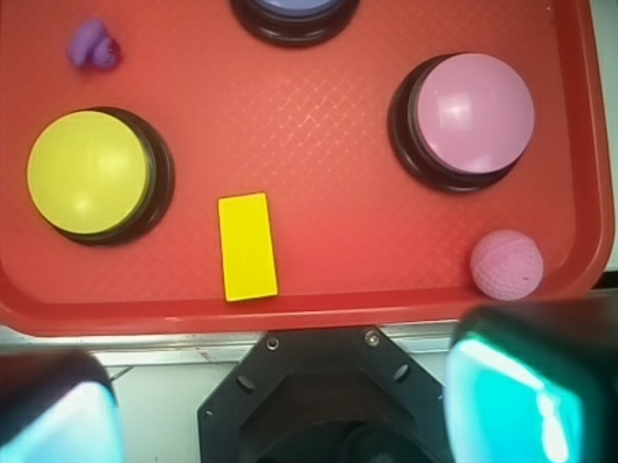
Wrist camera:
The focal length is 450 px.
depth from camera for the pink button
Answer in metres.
Somewhere near 0.251 meters.
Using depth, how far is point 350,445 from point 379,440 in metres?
About 0.013 meters apart.
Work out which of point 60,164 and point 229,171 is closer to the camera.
Closer: point 60,164
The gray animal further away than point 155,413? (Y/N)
I can't find the gray animal in this picture.
